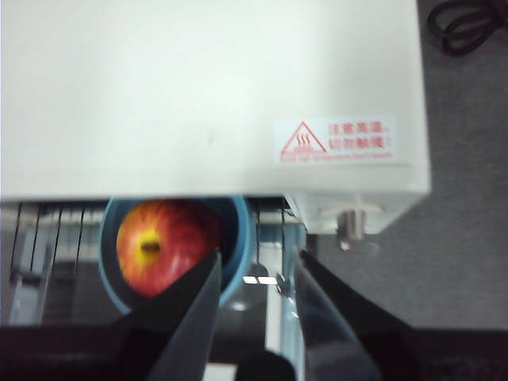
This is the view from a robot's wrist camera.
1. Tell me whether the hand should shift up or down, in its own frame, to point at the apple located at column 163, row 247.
Down
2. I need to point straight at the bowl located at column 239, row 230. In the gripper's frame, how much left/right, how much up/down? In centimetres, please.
1.5 cm left, then 4.7 cm down
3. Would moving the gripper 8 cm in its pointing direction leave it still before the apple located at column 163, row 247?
Yes
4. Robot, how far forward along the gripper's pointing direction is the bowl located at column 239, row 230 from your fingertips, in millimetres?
Approx. 110 mm
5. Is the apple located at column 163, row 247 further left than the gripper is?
Yes
